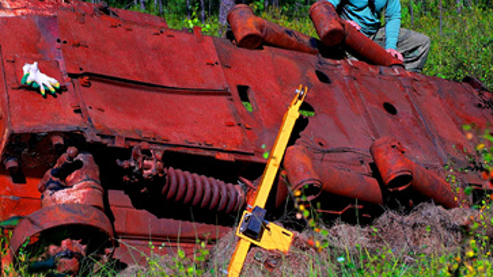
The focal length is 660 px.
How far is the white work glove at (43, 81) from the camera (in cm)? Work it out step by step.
Opposite edges: (23, 65), (55, 94)
Physical size: about 27.0 cm
Size in pixels = sqrt((55 - 23)^2 + (94 - 65)^2) = 43 px
Distance = focal length * physical size / size in pixels = 660 * 27.0 / 43 = 414.4 cm
